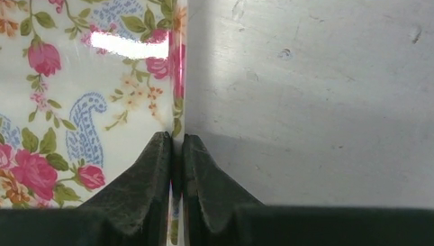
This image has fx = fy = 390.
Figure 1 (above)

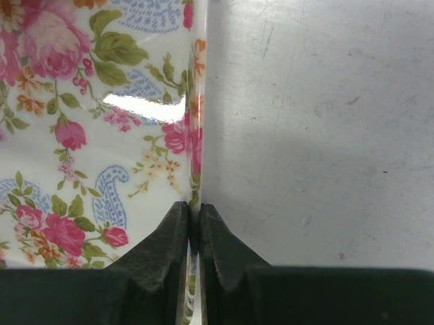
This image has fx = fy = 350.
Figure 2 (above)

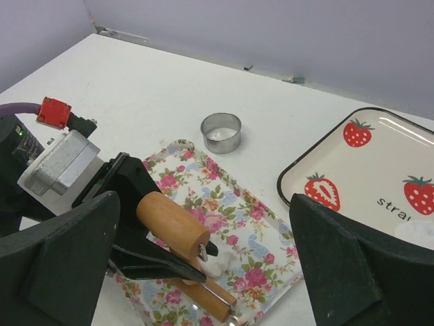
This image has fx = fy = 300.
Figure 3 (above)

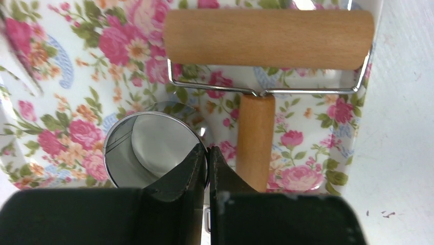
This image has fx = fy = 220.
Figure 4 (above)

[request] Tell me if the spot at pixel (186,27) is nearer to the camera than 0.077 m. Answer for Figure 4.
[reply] no
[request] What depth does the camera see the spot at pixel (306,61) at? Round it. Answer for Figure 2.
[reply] In camera coordinates, the spot at pixel (306,61) has a depth of 0.12 m.
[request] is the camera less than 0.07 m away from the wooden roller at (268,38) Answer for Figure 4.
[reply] no
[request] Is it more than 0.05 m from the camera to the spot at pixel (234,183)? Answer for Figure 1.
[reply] yes
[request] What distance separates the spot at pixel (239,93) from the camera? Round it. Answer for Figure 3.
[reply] Measured from the camera, the spot at pixel (239,93) is 0.61 m away.
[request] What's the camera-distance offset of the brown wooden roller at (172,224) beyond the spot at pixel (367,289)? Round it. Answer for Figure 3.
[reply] The depth gap between the spot at pixel (367,289) and the farther brown wooden roller at (172,224) is 0.15 m.
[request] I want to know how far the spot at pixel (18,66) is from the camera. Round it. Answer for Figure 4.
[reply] Along the camera's viewing axis, the spot at pixel (18,66) is 0.18 m out.
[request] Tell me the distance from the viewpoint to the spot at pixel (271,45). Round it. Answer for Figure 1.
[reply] The depth of the spot at pixel (271,45) is 0.13 m.
